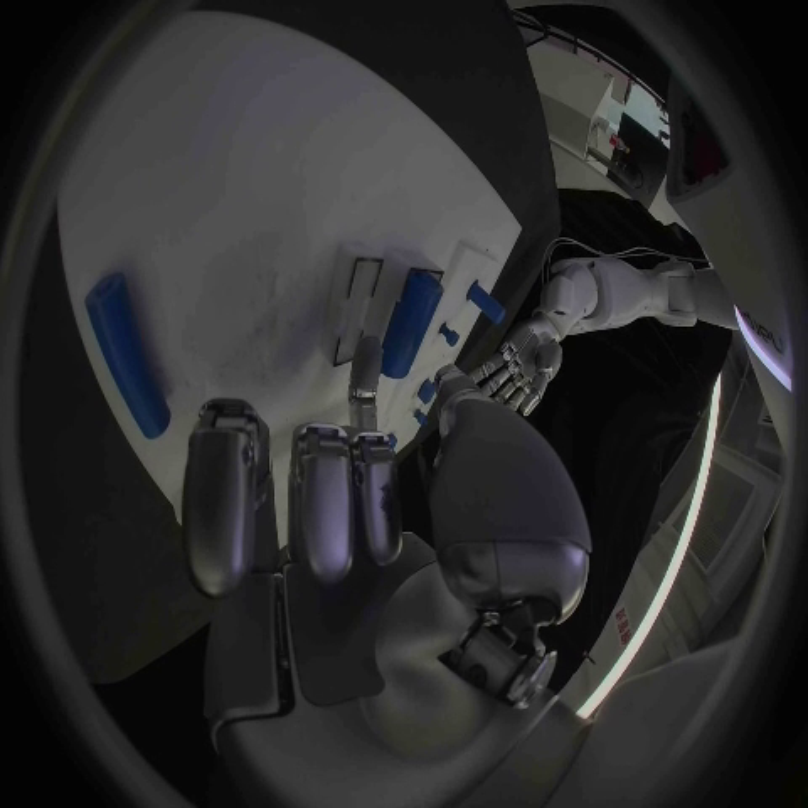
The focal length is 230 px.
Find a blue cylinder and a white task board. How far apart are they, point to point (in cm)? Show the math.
Blue cylinder: at (421, 293), depth ≈ 12.6 cm
White task board: at (226, 197), depth ≈ 5.1 cm
Gap across the image ≈ 7.2 cm
Depth gap = 12.6 − 5.1 = 7.5 cm
Total distance = √(gap across the image² + depth gap²) = √(7.2² + 7.5²) = 10.4 cm
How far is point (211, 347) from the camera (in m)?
0.077
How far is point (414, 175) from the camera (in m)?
0.101
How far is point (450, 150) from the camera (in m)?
0.104
